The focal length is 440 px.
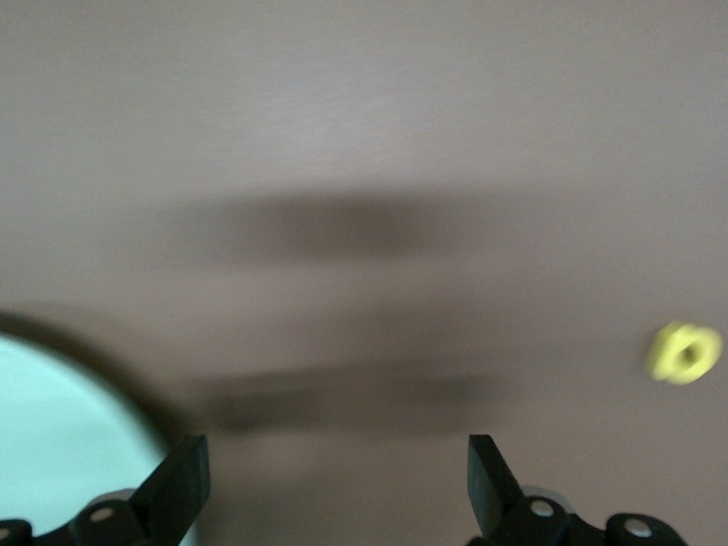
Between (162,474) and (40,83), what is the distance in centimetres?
15.9

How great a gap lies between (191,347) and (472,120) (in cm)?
15.8

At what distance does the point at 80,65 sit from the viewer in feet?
0.564

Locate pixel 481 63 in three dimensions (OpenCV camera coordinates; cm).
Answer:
(4.6, -8.7, 17.8)

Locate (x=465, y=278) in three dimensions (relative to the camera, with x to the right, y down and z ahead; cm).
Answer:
(4.4, 0.0, 19.8)

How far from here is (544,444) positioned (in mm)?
220

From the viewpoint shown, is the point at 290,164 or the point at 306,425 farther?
the point at 306,425

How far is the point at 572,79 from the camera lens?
0.595 ft

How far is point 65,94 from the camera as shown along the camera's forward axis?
17.4 cm

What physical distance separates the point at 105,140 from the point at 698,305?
0.275 meters

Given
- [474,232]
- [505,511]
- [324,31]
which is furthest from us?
[474,232]

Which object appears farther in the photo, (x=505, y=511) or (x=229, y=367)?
(x=229, y=367)

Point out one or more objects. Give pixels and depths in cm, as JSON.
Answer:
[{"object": "green plate", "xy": [67, 432], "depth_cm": 19.7}]

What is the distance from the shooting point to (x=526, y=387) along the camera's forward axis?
8.36 inches

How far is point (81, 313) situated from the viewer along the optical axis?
0.633 feet

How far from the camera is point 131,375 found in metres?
0.200

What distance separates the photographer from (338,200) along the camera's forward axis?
0.188m

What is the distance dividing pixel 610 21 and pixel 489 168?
0.244 feet
